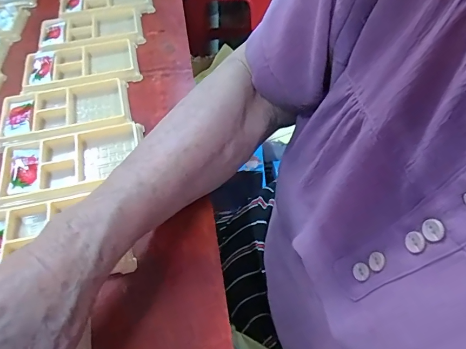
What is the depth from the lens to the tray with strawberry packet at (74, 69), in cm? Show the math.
Edges: (24, 71), (137, 59)
True span across the line of sight ~ 13.5 cm
Apparent span = sqrt((137 - 24)**2 + (71 - 59)**2) = 114 px
Focal length ~ 360 px
Distance = focal length * true span / apparent span = 360 * 13.5 / 114 = 42.6 cm
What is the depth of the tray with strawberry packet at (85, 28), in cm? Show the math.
Edges: (40, 31), (141, 25)
True span across the line of sight ~ 13.5 cm
Apparent span = sqrt((141 - 40)**2 + (31 - 25)**2) = 101 px
Distance = focal length * true span / apparent span = 360 * 13.5 / 101 = 48.1 cm
